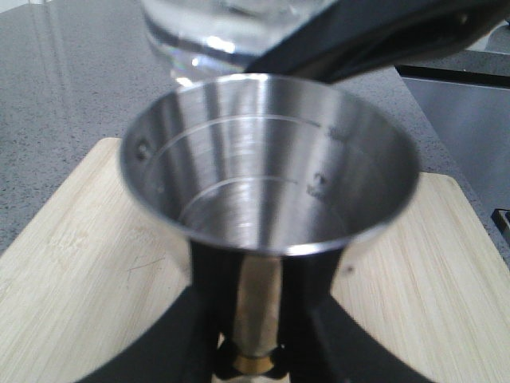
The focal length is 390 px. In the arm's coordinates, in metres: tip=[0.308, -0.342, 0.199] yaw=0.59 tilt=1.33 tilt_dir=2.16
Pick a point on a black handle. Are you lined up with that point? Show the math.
Black handle: at (358, 36)
Spot straight below the gripper: (254, 287)
Gap right in the picture ≈ 0.019 m
Gap up in the picture ≈ 0.007 m
Picture right, in the arm's axes = (cos(yaw), sin(yaw)) = (cos(0.59), sin(0.59)) = (0.831, 0.556)
Picture up, in the arm's axes = (-sin(yaw), cos(yaw)) = (-0.556, 0.831)
Move = gap right × picture right + gap up × picture up = 0.019 × (0.831, 0.556) + 0.007 × (-0.556, 0.831) = (0.012, 0.016) m
New position = tip + move = (0.308, -0.342) + (0.012, 0.016) = (0.320, -0.326) m
Length of the move = √(0.012² + 0.016²) = 0.02000 m
Lined up (within 0.02 m)? 0.02000 ≥ 0.02, so no
